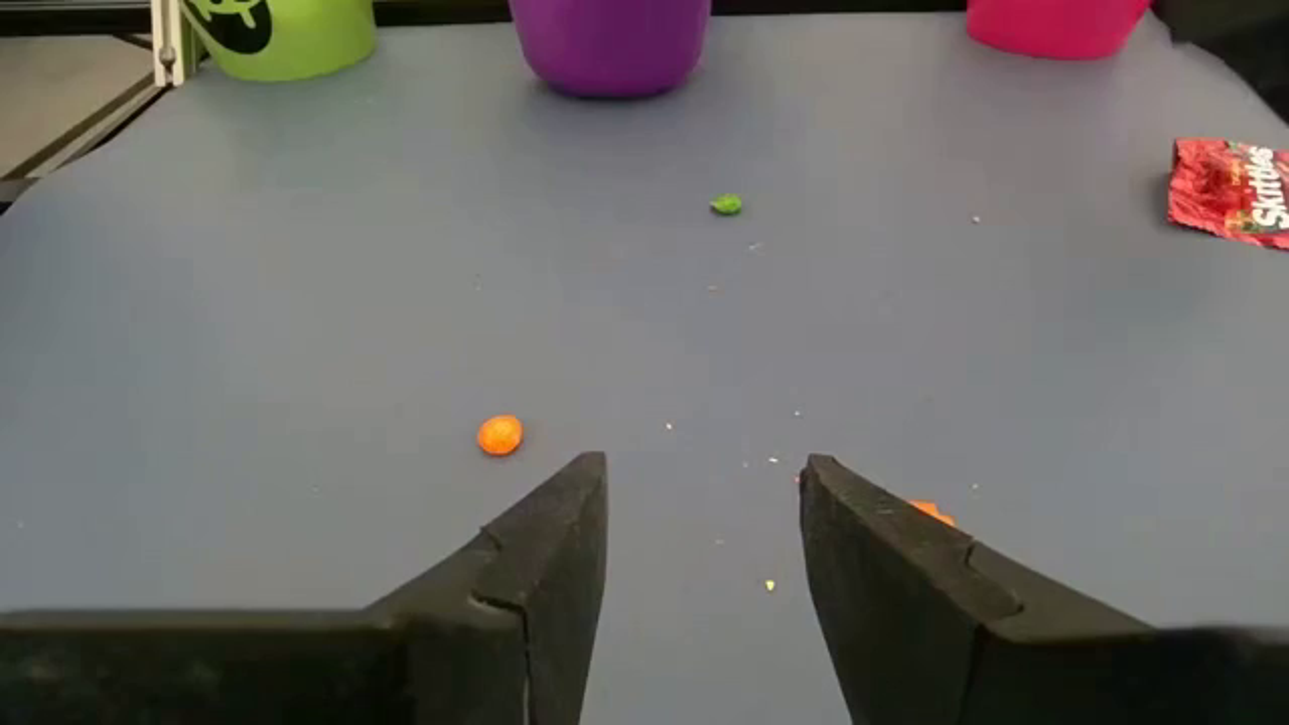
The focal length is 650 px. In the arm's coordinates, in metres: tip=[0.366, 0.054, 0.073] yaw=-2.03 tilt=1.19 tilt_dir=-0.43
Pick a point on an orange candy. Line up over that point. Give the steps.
Orange candy: at (504, 429)
Going straight down, the gripper lands at: (711, 674)
Gap right in the image ≈ -0.063 m
Gap up in the image ≈ 0.075 m
Image right, in the arm's axes = (cos(yaw), sin(yaw)) = (cos(-2.03), sin(-2.03)) = (-0.443, -0.896)
Image up, in the arm's axes = (-sin(yaw), cos(yaw)) = (0.896, -0.443)
Move = gap right × image right + gap up × image up = -0.063 × (-0.443, -0.896) + 0.075 × (0.896, -0.443) = (0.095, 0.023) m
New position = tip + move = (0.366, 0.054) + (0.095, 0.023) = (0.461, 0.077) m
Distance to move = √(0.095² + 0.023²) = 0.098 m
Lined up before the move (within 0.02 m)? 0.098 ≥ 0.02, so no
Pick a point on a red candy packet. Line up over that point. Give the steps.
Red candy packet: at (1229, 184)
Going straight down, the gripper lands at: (711, 674)
Gap right in the image ≈ 0.263 m
Gap up in the image ≈ 0.221 m
Image right, in the arm's axes = (cos(yaw), sin(yaw)) = (cos(-2.03), sin(-2.03)) = (-0.443, -0.896)
Image up, in the arm's axes = (-sin(yaw), cos(yaw)) = (0.896, -0.443)
Move = gap right × image right + gap up × image up = 0.263 × (-0.443, -0.896) + 0.221 × (0.896, -0.443) = (0.082, -0.334) m
New position = tip + move = (0.366, 0.054) + (0.082, -0.334) = (0.448, -0.280) m
Distance to move = √(0.082² + (-0.334)²) = 0.344 m
Lined up before the move (within 0.02 m)? 0.344 ≥ 0.02, so no
